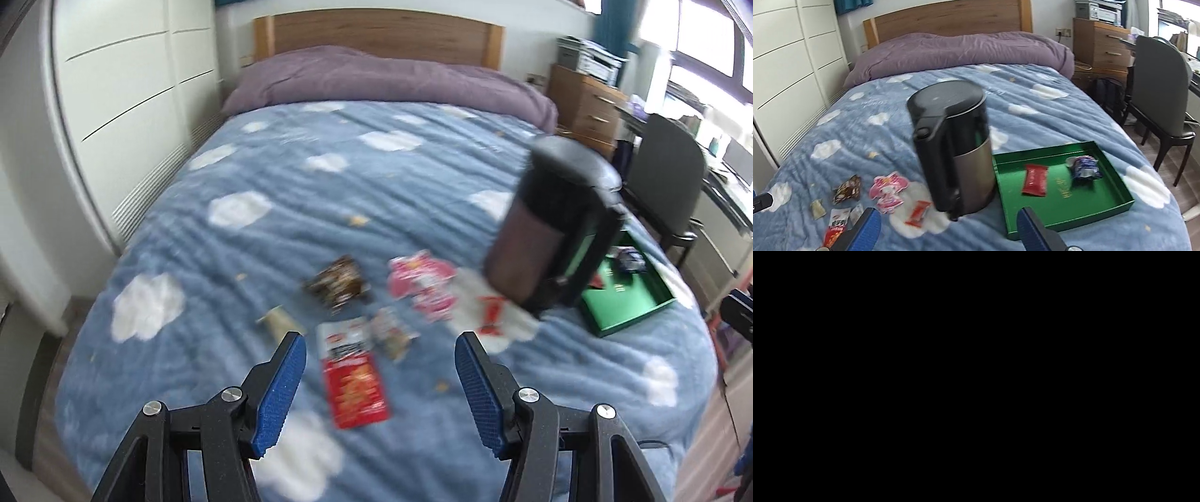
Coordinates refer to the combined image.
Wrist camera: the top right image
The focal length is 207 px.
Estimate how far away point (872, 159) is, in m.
0.582
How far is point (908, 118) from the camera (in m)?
0.758
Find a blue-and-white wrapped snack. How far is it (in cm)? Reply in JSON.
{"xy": [1083, 167], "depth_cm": 39.1}
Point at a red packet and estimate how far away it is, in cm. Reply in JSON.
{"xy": [1036, 184], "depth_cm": 42.3}
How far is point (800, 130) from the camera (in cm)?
118.0
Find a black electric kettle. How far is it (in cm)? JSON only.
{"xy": [955, 151], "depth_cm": 31.8}
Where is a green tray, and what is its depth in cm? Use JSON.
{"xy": [1119, 208], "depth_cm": 30.4}
